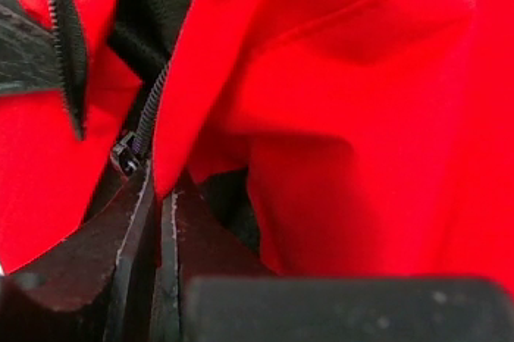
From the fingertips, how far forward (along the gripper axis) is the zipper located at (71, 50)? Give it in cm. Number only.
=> 3.0
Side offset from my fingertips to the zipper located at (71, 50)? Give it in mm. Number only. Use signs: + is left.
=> 25
